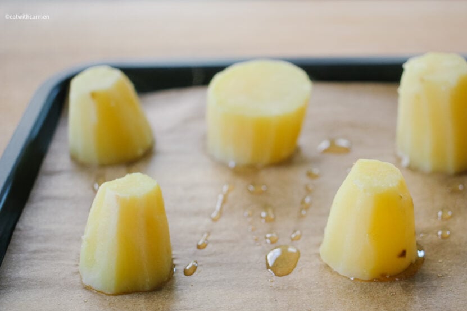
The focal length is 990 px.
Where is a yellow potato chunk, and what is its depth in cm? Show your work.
Location: (126, 237)
Edge pixels: (119, 293), (135, 173)
Size in the image = sqrt((135 - 119)**2 + (293 - 173)**2) = 121 px
Actual size ~ 5.6 cm
Distance from the camera = focal length * actual size / size in the image = 990 * 5.6 / 121 = 45.8 cm
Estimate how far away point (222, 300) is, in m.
0.451
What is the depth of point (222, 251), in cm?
48.1
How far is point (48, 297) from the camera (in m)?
0.453
